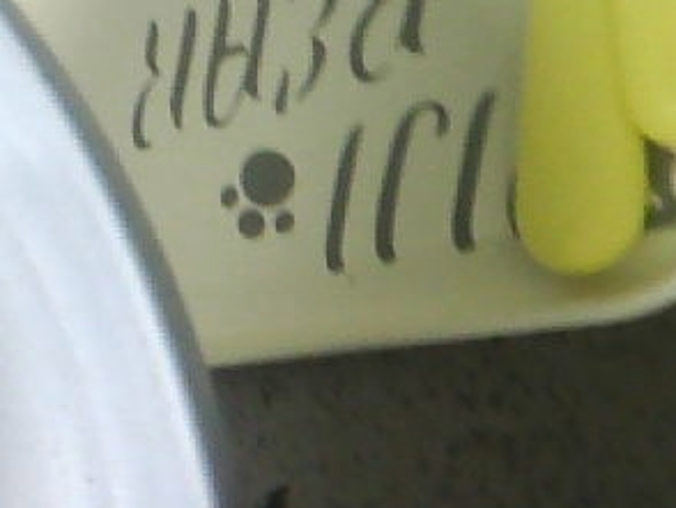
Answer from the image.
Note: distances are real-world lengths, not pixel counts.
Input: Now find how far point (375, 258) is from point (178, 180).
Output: Approximately 5.8 cm
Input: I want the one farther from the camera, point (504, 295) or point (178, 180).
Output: Point (178, 180)
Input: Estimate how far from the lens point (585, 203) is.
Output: Approximately 20.6 cm
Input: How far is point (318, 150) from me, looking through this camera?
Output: Approximately 24.5 cm
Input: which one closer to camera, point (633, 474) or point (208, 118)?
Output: Point (633, 474)
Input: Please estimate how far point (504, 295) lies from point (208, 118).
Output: Approximately 8.7 cm
